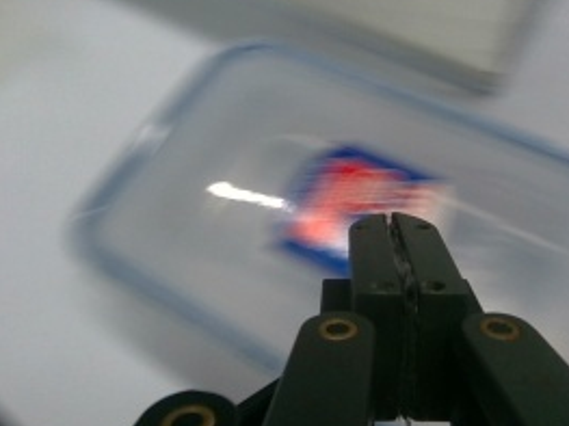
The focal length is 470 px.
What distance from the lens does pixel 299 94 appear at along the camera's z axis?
0.961ft

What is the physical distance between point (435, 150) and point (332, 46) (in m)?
0.102

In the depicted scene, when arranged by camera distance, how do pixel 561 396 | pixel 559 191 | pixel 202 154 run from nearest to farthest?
pixel 561 396
pixel 559 191
pixel 202 154

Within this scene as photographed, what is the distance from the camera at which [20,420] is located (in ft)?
0.783

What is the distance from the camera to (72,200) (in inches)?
11.49

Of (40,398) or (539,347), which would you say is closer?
(539,347)

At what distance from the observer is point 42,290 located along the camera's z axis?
0.268 meters

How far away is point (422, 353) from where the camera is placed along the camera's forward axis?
7.5cm

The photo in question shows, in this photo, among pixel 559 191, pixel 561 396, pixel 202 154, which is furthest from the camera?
pixel 202 154

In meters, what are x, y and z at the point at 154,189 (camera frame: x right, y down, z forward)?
(-0.073, -0.013, 0.283)

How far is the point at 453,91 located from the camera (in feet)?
0.882

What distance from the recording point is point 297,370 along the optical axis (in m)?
0.063

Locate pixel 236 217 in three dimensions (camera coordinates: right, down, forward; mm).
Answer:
(-25, 3, 263)

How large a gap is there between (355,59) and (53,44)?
215 mm

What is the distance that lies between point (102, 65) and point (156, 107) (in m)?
0.059

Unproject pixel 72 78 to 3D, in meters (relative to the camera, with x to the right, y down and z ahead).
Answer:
(-0.139, -0.089, 0.337)

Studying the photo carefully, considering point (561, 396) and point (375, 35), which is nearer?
point (561, 396)

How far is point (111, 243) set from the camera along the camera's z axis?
0.895 feet

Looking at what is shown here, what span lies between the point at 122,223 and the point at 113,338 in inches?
2.53

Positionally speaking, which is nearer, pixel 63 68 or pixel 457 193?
pixel 457 193

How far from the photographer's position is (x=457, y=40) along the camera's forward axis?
0.887ft

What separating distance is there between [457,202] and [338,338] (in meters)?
0.190

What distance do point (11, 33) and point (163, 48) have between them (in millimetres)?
120
